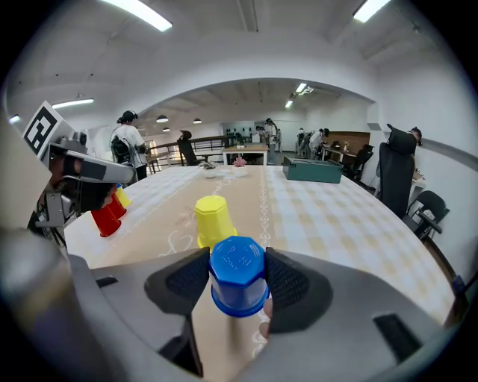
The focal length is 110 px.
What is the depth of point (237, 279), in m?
0.071
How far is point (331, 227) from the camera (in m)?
0.196
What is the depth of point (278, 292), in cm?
6.7
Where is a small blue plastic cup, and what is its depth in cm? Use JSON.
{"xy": [240, 291], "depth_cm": 6.9}
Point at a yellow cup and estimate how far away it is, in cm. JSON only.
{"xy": [214, 224], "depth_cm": 15.4}
